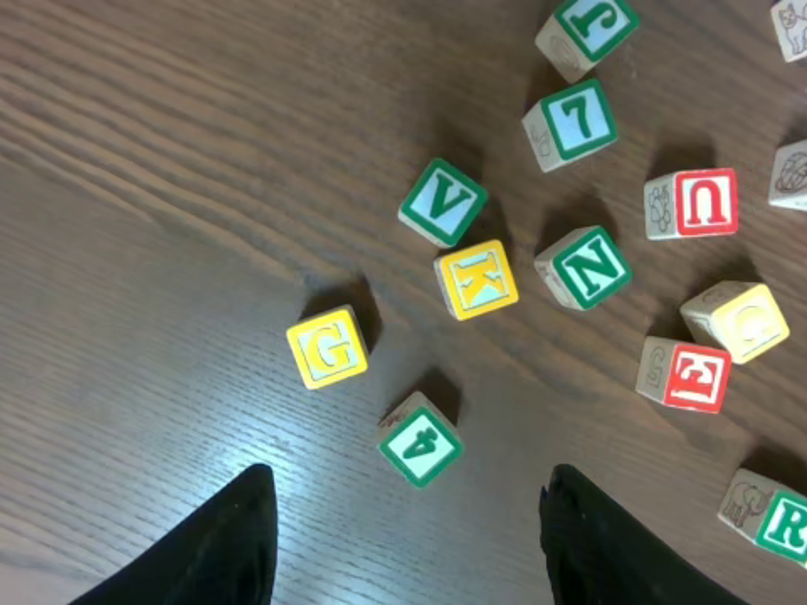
Input: How far into the scene is the yellow-topped cube near [325, 338], counting from the camera, in mm? Number only.
Output: 248
Input: Distance of the yellow-topped cube near [325, 338] relative to the green-framed cube near [444, 202], in mm? Number only.
Output: 82
Input: How far does the green-framed cube near [444, 202] lie from the point of view of this shot, in mm? Number only.
Output: 246
